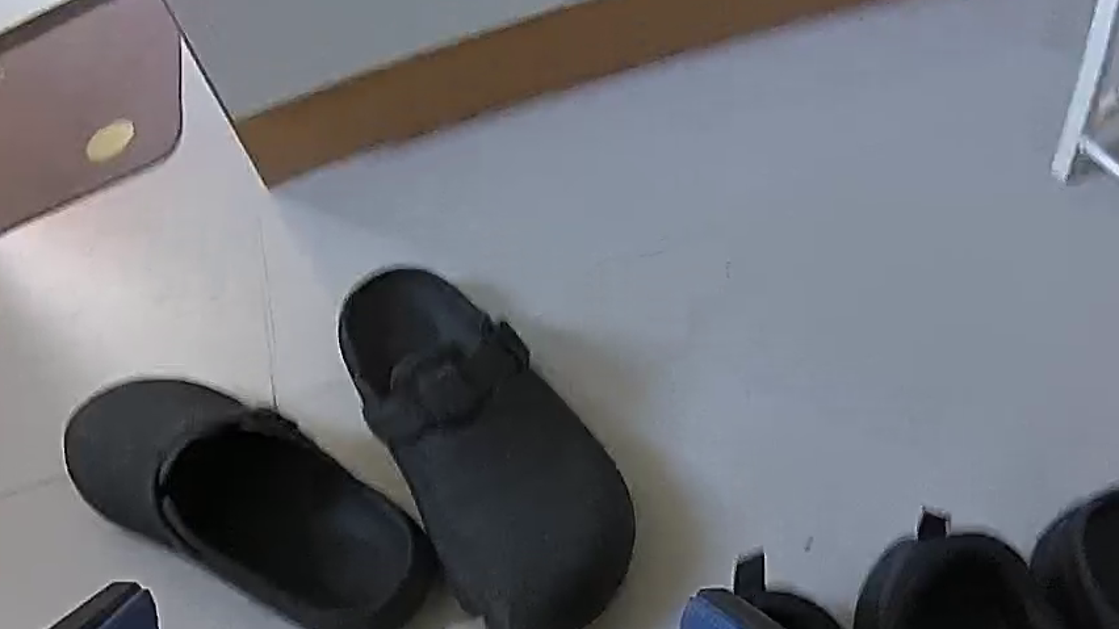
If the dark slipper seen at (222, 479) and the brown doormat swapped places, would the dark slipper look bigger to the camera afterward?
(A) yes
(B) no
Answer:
B
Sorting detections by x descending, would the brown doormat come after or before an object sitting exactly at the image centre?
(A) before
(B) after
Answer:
B
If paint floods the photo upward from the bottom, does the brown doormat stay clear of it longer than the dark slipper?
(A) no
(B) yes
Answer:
B
